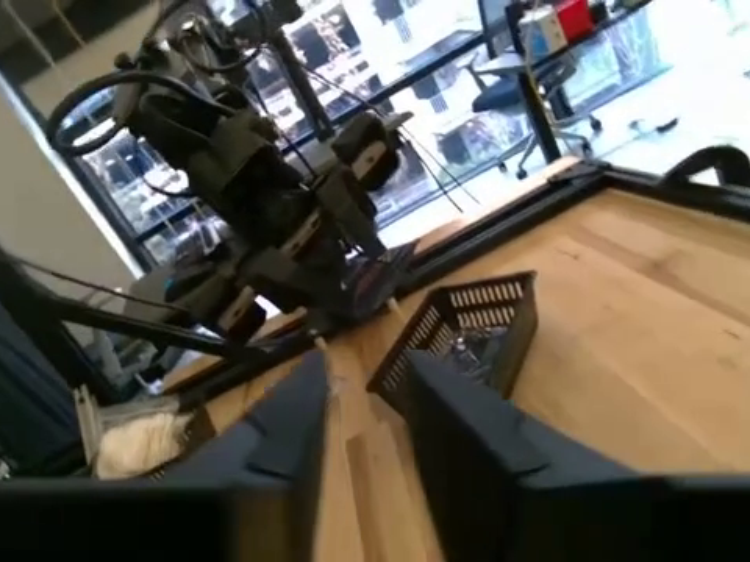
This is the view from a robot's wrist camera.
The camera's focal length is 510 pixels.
<question>Side offset from my fingertips to the black basket @ (492, 303)?</question>
<answer>Right by 15.1 centimeters</answer>
<question>How deep is the black basket @ (492, 303) relative to the fingertips, in the gripper's pointing direction?</question>
<answer>35.4 centimeters</answer>
